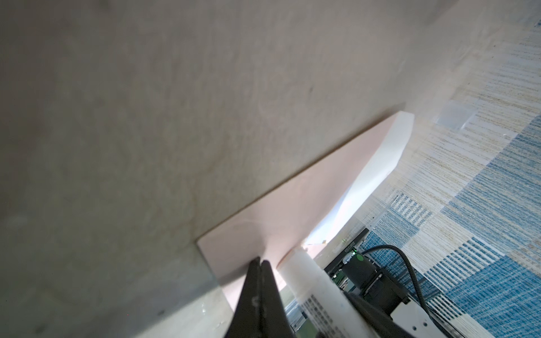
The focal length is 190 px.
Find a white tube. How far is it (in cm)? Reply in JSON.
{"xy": [322, 299], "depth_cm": 10.8}
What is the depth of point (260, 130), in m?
0.046
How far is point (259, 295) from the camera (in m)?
0.071
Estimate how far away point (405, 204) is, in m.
0.621
